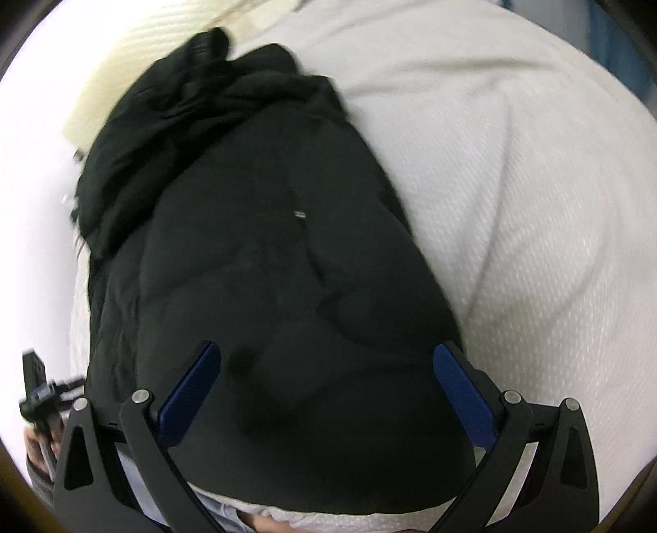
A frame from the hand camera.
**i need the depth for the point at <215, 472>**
9.2 centimetres

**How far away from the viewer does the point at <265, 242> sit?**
15.7 centimetres

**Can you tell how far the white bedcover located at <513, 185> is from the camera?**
12.7 centimetres

